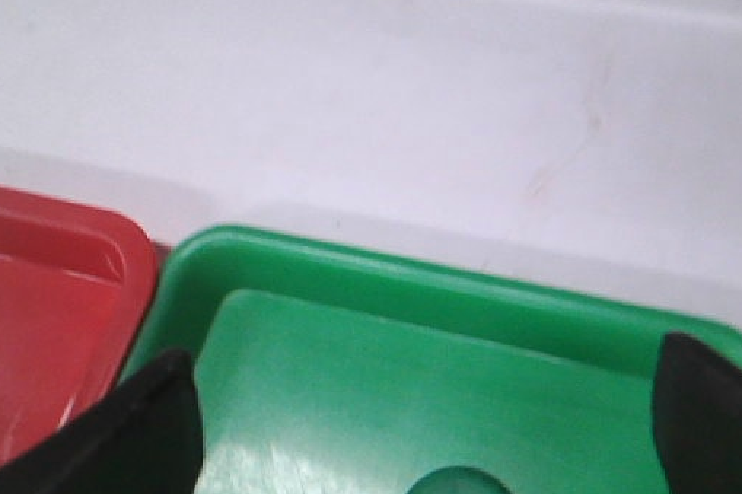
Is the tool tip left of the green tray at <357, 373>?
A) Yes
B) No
B) No
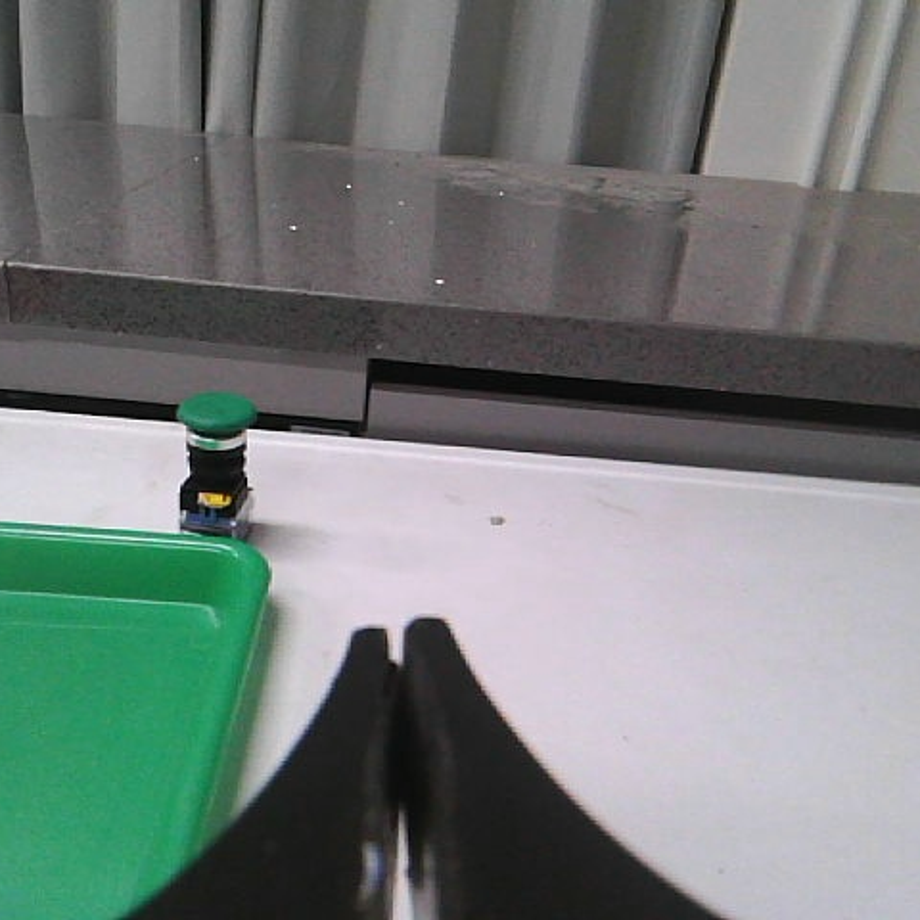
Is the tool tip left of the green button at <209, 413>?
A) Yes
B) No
B) No
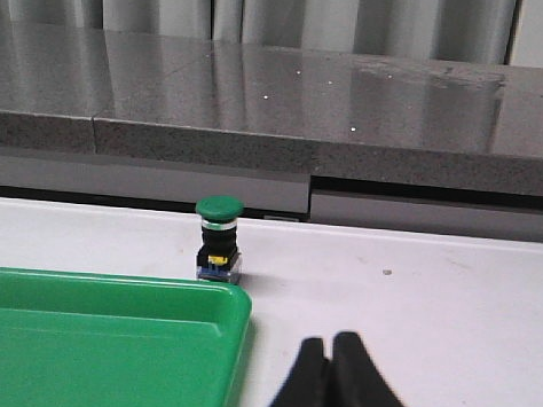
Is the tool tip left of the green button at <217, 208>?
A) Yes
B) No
B) No
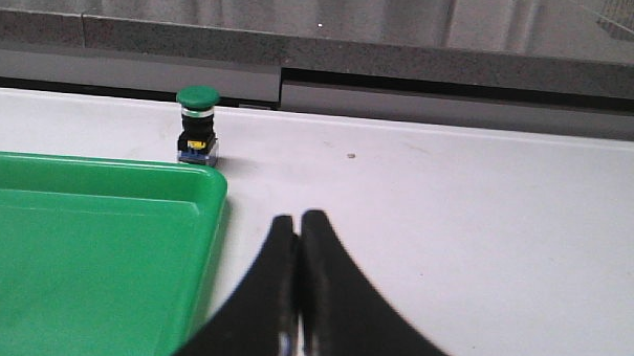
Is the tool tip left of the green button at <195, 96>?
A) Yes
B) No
B) No
